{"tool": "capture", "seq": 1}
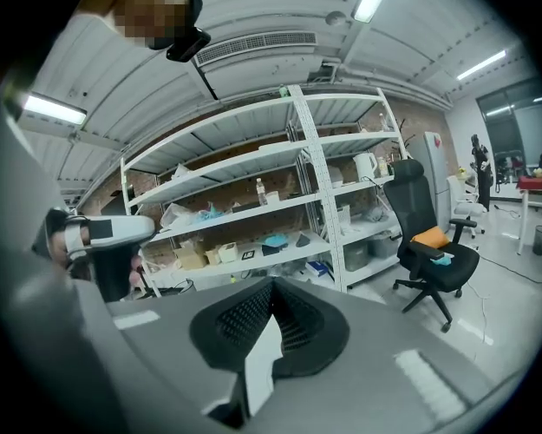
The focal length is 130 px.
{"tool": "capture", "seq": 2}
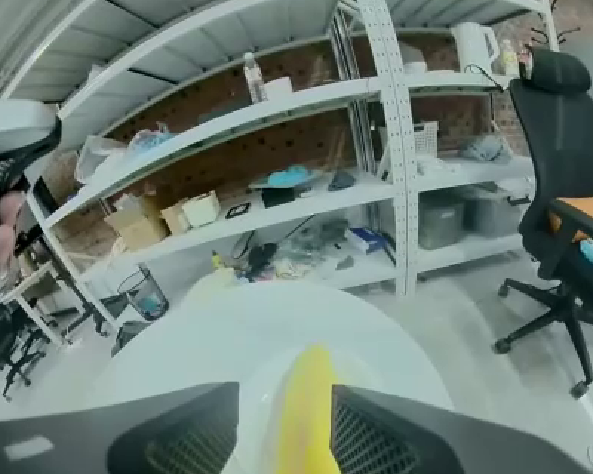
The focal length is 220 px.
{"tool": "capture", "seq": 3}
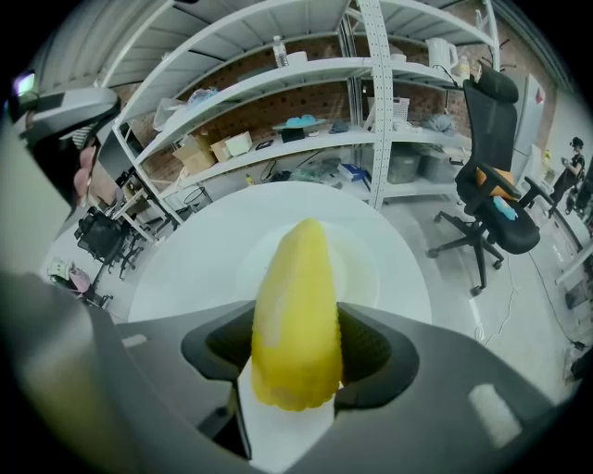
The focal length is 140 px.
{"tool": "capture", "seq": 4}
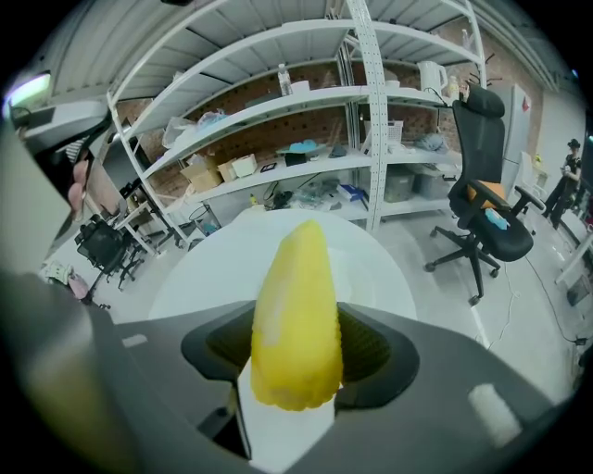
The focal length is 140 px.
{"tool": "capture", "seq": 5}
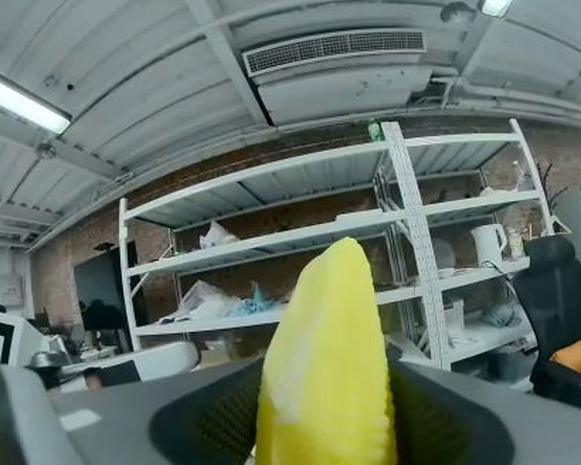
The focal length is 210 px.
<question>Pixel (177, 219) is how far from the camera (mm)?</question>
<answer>1769 millimetres.</answer>
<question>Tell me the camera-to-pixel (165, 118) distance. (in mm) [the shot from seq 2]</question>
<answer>1290 millimetres.</answer>
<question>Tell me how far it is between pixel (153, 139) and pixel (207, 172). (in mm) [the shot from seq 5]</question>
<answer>773 millimetres.</answer>
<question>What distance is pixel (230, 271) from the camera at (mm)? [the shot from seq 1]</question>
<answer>1014 millimetres.</answer>
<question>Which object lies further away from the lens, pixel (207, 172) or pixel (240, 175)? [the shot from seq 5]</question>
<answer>Pixel (207, 172).</answer>
